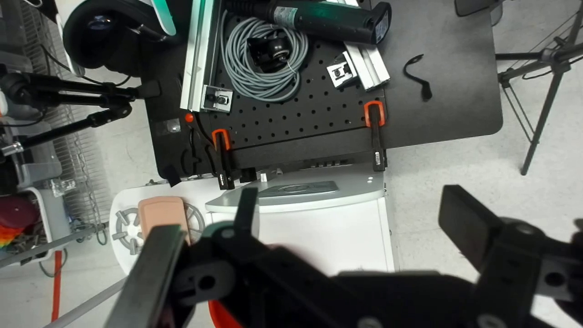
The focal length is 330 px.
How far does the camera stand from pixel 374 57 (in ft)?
1.582

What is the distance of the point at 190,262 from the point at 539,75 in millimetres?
1322

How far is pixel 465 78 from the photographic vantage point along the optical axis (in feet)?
1.629

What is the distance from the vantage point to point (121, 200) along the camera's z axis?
101.6cm

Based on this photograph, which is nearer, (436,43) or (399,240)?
(436,43)

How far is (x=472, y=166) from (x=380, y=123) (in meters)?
0.854

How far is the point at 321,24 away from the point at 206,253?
43.4cm

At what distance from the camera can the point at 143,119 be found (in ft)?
4.937

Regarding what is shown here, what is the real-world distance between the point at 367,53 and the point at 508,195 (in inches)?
38.66

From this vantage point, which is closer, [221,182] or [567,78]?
[221,182]

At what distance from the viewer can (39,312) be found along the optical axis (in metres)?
1.879

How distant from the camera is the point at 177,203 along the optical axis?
3.054ft

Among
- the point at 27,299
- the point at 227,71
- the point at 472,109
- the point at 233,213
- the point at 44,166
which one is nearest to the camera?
the point at 233,213

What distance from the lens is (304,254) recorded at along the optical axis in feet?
1.509

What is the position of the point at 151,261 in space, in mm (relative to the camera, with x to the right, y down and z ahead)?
(-39, 28, 95)

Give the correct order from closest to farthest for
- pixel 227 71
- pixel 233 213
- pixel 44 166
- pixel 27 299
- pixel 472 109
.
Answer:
pixel 233 213 < pixel 472 109 < pixel 227 71 < pixel 44 166 < pixel 27 299

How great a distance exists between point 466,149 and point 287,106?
89.7 cm

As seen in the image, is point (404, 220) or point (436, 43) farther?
point (404, 220)

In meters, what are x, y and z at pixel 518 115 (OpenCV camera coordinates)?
(0.760, -0.161, 1.116)

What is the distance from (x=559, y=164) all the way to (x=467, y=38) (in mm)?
906

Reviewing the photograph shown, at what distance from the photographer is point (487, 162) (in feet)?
3.865

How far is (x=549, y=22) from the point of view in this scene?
3.593 feet

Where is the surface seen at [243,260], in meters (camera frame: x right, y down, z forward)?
(-0.013, 0.028, 0.096)
